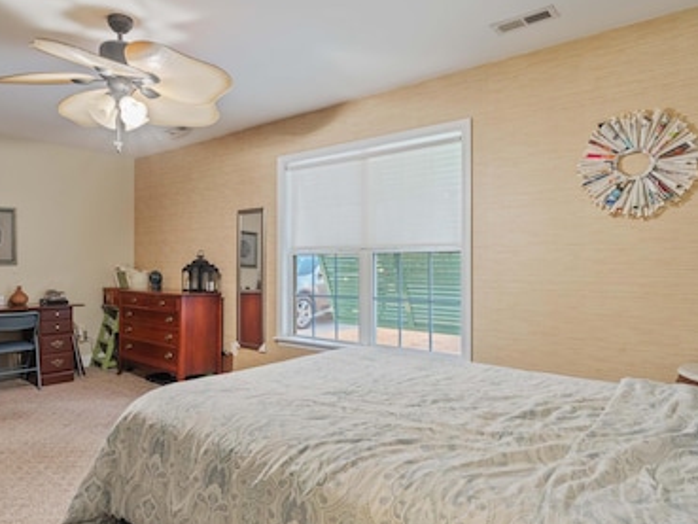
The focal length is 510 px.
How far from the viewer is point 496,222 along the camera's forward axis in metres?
3.36

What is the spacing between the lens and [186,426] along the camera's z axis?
5.31ft

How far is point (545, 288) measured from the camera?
126 inches

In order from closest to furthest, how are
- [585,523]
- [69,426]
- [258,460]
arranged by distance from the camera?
[585,523]
[258,460]
[69,426]

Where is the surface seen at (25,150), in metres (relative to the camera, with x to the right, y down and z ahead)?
(-3.43, -1.18, 4.97)

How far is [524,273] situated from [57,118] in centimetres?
402

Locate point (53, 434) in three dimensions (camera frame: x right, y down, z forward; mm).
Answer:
(-2120, 1232, 3416)

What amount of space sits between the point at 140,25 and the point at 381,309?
8.48 feet

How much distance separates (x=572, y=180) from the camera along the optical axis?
3.09m

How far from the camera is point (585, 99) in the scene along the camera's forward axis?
304 cm

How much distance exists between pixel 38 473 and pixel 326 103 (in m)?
3.27

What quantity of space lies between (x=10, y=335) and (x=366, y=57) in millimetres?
4353

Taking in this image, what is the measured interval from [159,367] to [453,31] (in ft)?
12.7

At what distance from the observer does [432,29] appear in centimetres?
286

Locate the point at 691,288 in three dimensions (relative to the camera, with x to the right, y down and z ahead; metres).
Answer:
(1.68, 0.13, 2.78)

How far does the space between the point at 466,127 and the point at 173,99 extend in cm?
189

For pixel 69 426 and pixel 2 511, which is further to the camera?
pixel 69 426

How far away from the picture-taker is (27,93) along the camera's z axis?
3551mm

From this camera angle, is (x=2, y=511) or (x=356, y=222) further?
(x=356, y=222)

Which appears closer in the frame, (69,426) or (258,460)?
(258,460)

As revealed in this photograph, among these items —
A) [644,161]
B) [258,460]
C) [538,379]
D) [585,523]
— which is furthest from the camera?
[644,161]

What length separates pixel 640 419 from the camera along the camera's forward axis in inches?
66.7

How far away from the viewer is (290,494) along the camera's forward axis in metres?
1.28
